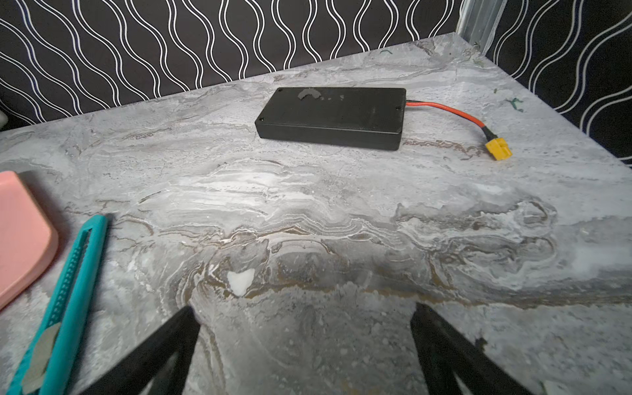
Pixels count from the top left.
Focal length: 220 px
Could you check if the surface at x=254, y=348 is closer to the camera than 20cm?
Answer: Yes
